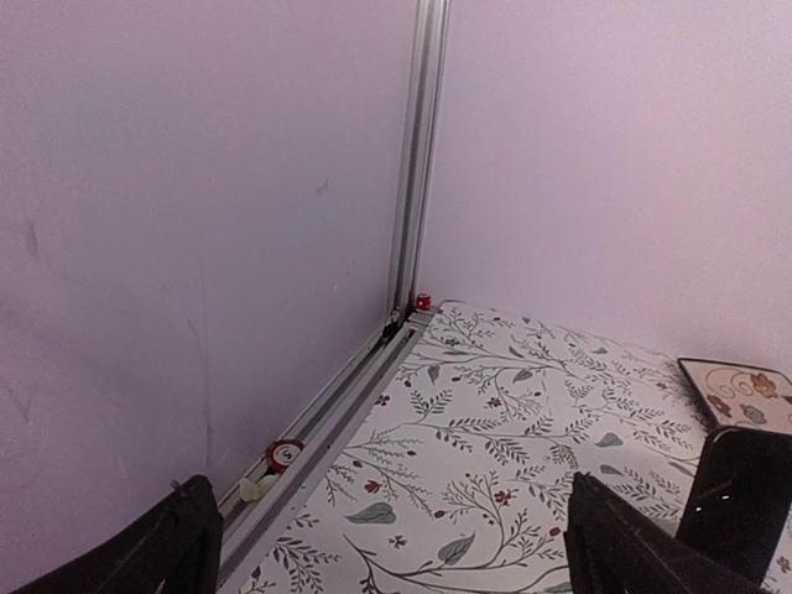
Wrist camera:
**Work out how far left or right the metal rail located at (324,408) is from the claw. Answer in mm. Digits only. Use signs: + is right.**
-69

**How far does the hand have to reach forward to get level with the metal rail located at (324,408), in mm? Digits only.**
256

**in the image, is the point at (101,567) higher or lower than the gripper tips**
lower

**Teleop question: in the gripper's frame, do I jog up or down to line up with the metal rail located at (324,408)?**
down

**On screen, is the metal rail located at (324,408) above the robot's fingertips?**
yes

